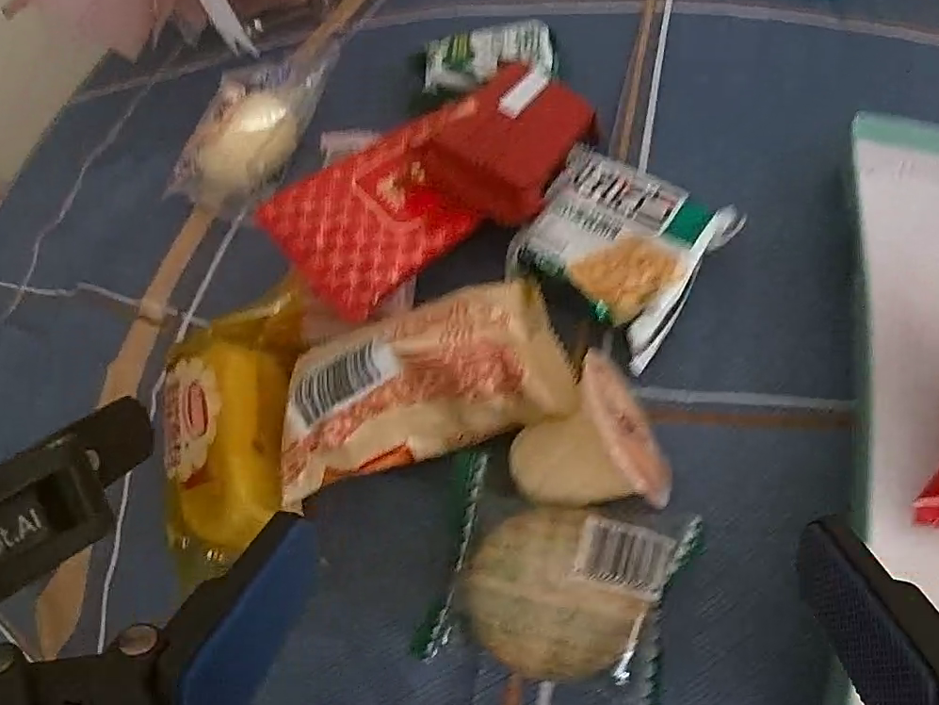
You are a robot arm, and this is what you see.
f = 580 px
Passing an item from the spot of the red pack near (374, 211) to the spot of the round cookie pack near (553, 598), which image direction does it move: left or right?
Right
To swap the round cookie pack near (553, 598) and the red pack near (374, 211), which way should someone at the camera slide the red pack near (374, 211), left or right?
Right
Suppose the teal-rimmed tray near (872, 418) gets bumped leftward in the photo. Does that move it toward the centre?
Yes
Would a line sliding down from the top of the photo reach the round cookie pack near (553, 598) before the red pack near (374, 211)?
No
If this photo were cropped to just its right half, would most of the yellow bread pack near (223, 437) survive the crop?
No
